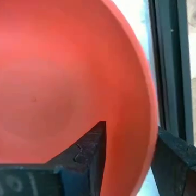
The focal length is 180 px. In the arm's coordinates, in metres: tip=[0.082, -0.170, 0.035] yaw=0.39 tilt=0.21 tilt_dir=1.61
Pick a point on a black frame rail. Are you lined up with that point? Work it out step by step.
Black frame rail: pixel (173, 65)
Spot straight below the gripper: (127, 127)
Offset right in the picture ≈ 0.049 m
Offset up in the picture ≈ 0.039 m
Picture right, in the arm's axes = (cos(yaw), sin(yaw)) = (cos(0.39), sin(0.39)) = (0.925, 0.380)
Picture up, in the arm's axes = (-sin(yaw), cos(yaw)) = (-0.380, 0.925)
Move = offset right × picture right + offset up × picture up = 0.049 × (0.925, 0.380) + 0.039 × (-0.380, 0.925) = (0.031, 0.055) m
Goal = tip + move = (0.082, -0.170) + (0.031, 0.055) = (0.113, -0.115) m
Length of the move = √(0.031² + 0.055²) = 0.063 m
Lined up (within 0.02 m)? 0.063 ≥ 0.02, so no
